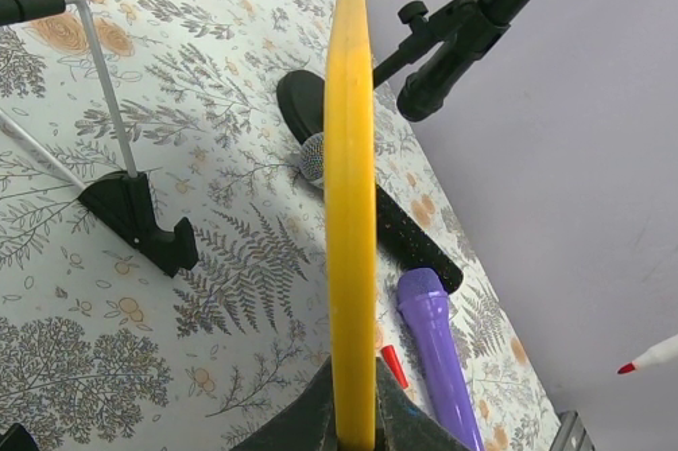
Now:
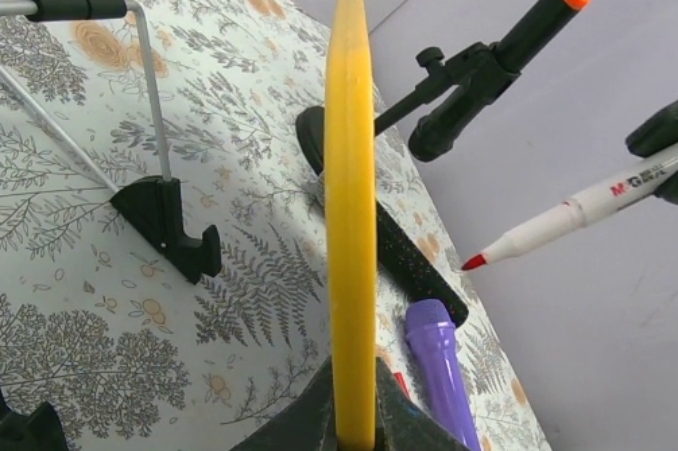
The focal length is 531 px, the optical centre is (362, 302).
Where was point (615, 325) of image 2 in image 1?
[616, 280]
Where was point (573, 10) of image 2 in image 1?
out of view
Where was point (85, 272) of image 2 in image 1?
[56, 277]
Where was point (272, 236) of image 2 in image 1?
[254, 216]
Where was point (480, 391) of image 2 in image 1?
[477, 353]
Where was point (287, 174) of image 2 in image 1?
[269, 147]
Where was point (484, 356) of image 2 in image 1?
[482, 317]
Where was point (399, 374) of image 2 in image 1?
[391, 348]
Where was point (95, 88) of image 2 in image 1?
[54, 76]
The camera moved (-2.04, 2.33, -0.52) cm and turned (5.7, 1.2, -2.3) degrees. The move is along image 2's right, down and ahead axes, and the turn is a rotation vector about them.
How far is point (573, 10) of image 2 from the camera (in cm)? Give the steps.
In image 1: out of view, so can't triangulate
Depth ≈ 45.3 cm
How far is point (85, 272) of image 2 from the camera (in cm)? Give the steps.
In image 1: (56, 277)
Lens distortion: small
Corrected for the turn = (56, 277) rotated by (-5.7, -1.2, 2.3) degrees = (41, 317)
Parallax in y = 317 - 272 = 45 px
Pixels from centre = 317 - 302 = 15 px
Depth = (focal length * move down - pixels from centre * move ahead) / parallax = (531 * 2.33 - 15 * (-0.52)) / 45 = (1237.23 - (-7.8)) / 45 = 1245.03 / 45 = 27.7 cm
